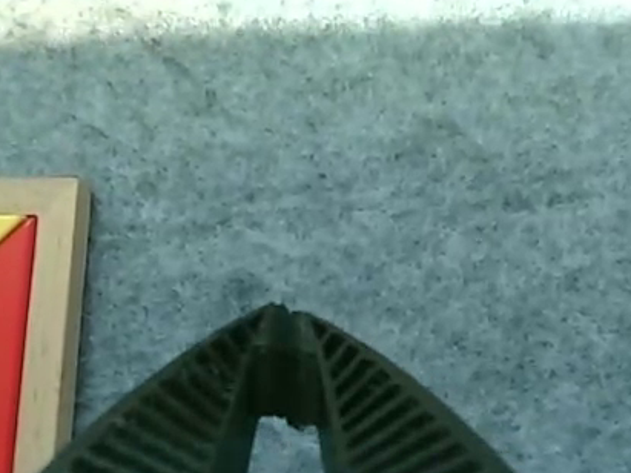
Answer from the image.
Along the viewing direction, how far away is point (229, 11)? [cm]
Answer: 18.8 cm
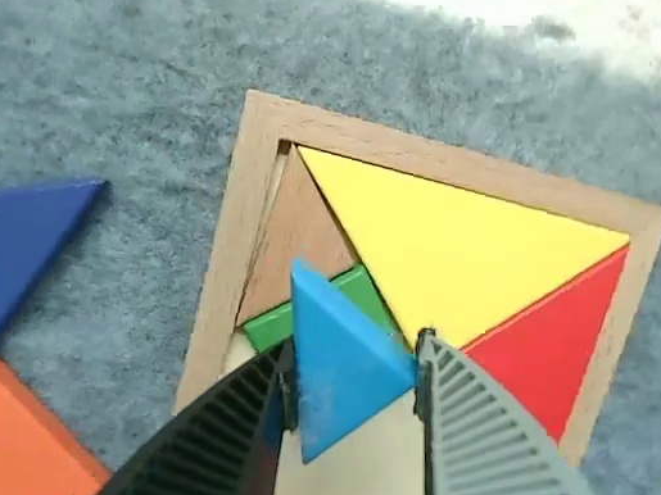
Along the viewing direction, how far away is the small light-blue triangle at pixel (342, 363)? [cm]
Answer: 12.5 cm
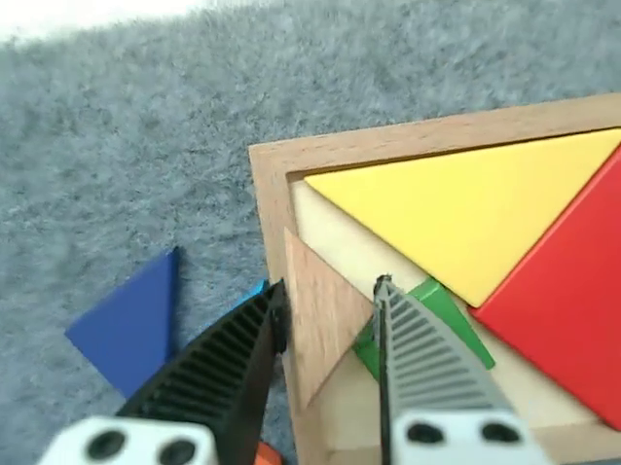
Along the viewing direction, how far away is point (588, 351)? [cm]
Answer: 14.3 cm
